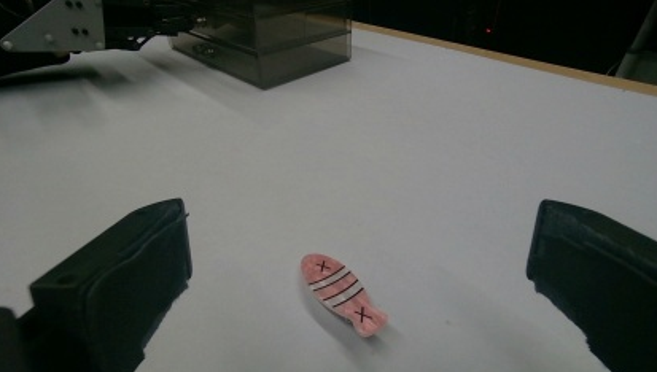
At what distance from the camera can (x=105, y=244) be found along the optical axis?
0.065 meters

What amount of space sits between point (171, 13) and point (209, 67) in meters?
0.071

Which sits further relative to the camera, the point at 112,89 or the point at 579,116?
the point at 112,89

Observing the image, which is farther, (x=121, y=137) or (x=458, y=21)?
(x=458, y=21)

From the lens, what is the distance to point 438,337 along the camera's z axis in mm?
145

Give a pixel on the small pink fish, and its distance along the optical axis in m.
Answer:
(341, 293), 0.153 m

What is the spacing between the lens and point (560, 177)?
236 millimetres

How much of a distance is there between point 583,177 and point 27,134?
0.439m

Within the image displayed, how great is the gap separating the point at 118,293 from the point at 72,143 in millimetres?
285

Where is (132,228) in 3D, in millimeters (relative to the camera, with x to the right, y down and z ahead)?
(-41, 9, 71)

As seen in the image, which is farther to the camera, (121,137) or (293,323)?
(121,137)

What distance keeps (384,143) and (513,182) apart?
0.312ft

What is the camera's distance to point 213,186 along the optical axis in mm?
230

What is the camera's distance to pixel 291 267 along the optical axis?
17.5 cm

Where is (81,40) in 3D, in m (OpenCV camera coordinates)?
(-0.229, -0.135, 0.318)

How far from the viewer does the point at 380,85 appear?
1.219ft

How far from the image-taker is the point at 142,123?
1.011ft

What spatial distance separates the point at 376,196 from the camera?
221 millimetres
